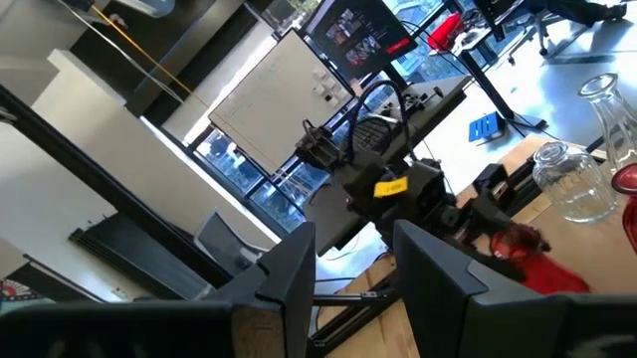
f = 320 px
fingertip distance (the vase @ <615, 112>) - 41 cm.
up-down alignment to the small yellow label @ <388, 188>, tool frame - Down: 8 cm.
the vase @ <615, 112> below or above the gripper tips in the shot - Above.
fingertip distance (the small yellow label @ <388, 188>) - 25 cm.
